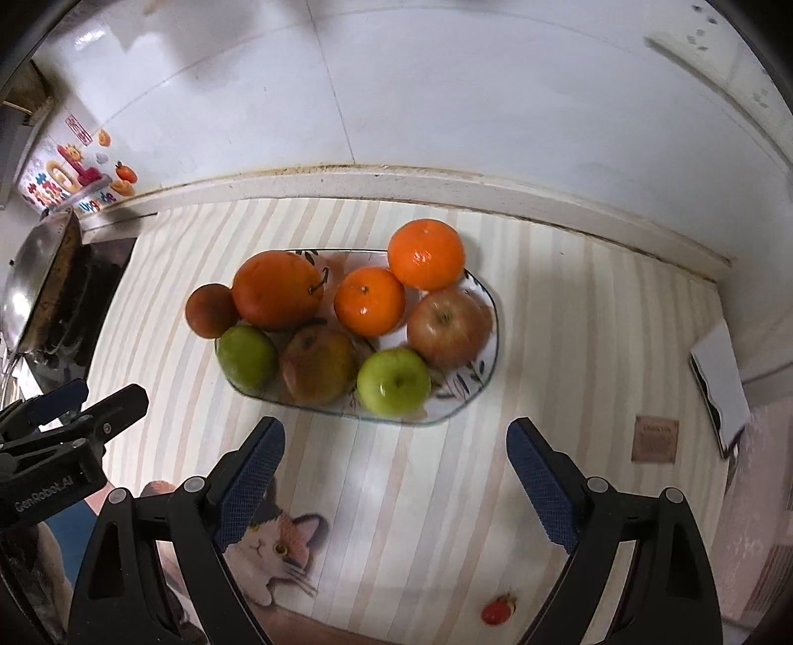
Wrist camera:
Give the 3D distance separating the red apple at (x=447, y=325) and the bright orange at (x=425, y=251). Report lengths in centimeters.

I'd say 6.1 centimeters.

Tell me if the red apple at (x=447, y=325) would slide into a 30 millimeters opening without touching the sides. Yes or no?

No.

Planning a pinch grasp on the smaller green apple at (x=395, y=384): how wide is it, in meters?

Around 0.052 meters, I'd say.

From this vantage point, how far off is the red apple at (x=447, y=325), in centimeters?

Its depth is about 21.2 centimeters.

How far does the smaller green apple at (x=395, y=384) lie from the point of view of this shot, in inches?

8.1 inches from the camera.

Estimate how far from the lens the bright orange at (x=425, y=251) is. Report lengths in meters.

I'd say 0.228 meters.

